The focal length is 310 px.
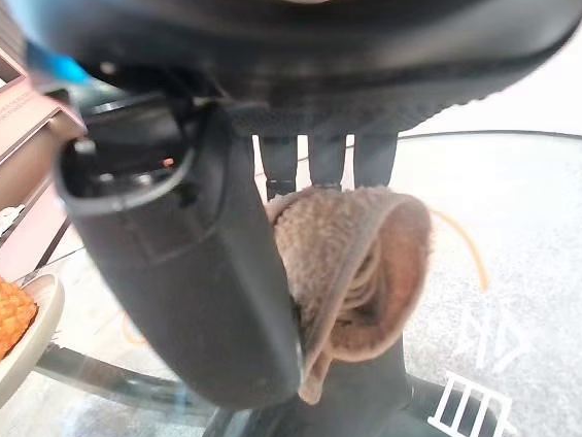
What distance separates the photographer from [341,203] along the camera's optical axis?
98 mm

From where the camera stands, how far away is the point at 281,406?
11.7 cm

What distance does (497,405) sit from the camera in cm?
14.9

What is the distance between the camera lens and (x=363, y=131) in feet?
0.225

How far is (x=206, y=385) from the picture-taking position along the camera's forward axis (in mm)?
71

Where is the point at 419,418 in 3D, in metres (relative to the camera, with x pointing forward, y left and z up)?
(0.147, -0.061, -0.096)

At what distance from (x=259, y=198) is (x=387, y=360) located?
9.4 cm

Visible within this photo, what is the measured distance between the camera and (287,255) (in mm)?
96

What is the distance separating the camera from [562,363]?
0.167 metres

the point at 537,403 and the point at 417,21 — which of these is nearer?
the point at 417,21

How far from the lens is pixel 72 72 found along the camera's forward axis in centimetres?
5.0

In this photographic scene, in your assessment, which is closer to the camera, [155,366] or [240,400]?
[240,400]

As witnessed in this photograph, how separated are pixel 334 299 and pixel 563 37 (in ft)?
0.230

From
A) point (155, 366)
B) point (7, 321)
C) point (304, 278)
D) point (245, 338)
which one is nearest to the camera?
point (245, 338)

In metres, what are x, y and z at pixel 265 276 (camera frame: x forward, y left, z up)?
(0.065, 0.005, -0.012)

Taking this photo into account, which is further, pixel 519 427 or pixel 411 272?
pixel 519 427

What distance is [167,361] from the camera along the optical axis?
6.7cm

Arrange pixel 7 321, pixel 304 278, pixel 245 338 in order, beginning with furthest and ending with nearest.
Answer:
pixel 7 321 → pixel 304 278 → pixel 245 338

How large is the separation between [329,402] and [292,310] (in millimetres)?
73

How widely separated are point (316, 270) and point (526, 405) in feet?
0.461

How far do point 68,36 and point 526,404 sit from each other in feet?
0.690

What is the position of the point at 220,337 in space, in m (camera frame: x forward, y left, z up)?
(0.064, 0.014, -0.025)

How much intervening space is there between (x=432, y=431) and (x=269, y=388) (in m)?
0.116
